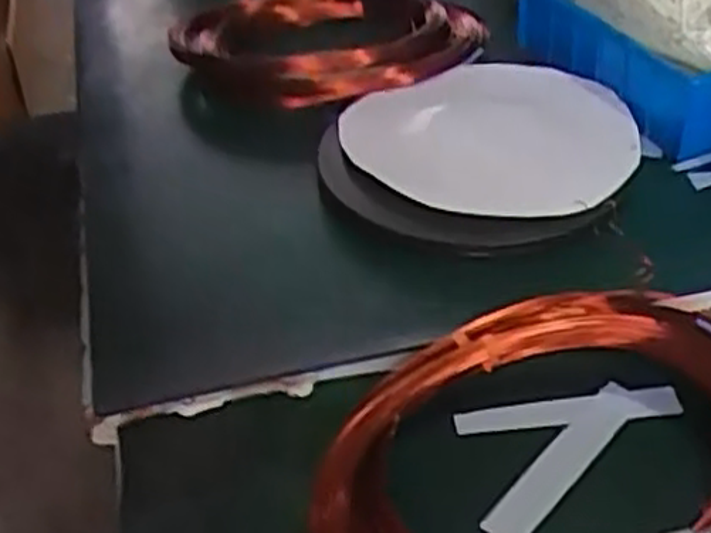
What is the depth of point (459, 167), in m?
0.61
